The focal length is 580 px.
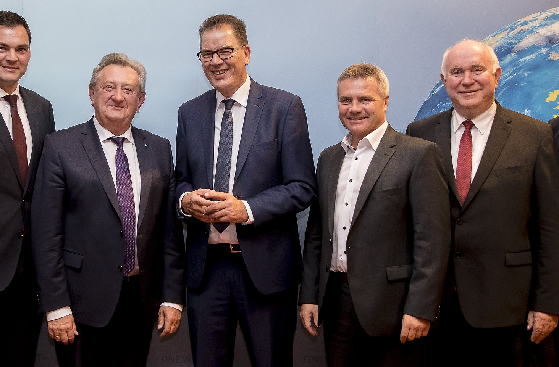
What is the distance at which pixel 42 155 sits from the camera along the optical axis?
2521mm

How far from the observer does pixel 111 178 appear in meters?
2.54

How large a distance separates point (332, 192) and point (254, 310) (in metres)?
0.65

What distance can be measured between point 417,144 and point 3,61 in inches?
74.3

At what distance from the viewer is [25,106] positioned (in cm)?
266

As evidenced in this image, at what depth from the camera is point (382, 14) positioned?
11.2 feet

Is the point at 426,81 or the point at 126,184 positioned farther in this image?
the point at 426,81

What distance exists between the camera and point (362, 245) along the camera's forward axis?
2503mm

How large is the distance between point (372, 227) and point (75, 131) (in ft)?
4.58

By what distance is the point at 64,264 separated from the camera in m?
2.47

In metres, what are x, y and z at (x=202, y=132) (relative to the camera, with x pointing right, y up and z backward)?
(-0.38, 0.24, -2.79)

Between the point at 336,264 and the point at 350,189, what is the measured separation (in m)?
0.34

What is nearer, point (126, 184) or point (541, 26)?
point (126, 184)

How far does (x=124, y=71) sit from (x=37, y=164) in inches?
23.8

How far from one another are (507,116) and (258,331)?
147 cm

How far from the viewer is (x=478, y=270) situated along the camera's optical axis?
263cm

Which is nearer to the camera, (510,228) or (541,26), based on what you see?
(510,228)

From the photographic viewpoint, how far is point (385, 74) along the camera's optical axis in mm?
3102

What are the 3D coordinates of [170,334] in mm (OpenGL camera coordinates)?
(-513, -714, -2633)

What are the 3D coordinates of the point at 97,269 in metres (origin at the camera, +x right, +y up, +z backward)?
(-0.81, -0.38, -2.46)

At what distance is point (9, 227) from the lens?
2.46 m
